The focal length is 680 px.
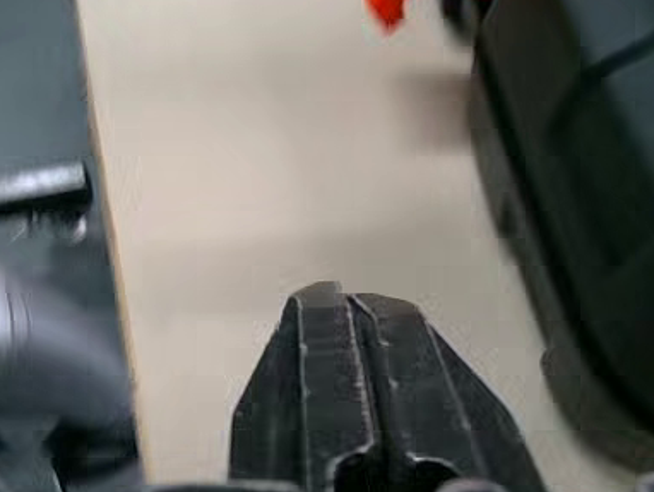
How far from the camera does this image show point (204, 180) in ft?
0.573

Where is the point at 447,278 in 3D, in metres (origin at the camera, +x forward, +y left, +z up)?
(0.163, -0.029, -0.008)

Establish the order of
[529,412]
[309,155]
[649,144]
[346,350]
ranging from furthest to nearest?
[309,155] → [529,412] → [649,144] → [346,350]

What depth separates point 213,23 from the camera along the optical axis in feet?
0.670

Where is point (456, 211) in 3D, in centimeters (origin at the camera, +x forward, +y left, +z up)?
(17.2, -3.2, 0.8)

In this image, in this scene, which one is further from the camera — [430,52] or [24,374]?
[24,374]

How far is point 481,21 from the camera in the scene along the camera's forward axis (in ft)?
0.567

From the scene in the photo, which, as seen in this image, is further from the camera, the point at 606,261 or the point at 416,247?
the point at 416,247

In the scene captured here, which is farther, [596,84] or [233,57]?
[233,57]

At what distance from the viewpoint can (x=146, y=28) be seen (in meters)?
0.204

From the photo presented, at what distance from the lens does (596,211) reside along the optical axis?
0.132m

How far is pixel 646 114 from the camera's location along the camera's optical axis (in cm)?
12.1

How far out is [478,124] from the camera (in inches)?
6.88

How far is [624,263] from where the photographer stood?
0.126 metres

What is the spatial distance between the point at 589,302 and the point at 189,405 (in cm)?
8.6

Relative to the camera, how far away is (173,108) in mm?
187

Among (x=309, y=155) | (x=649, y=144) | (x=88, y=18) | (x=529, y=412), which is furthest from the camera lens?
(x=88, y=18)

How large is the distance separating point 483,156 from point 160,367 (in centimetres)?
9.4

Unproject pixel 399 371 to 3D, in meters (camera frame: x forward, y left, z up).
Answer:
(0.075, -0.008, -0.014)

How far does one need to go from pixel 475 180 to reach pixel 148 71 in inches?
3.79

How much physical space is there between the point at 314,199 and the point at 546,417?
0.244ft

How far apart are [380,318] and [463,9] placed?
0.131m

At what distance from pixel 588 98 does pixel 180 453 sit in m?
0.107
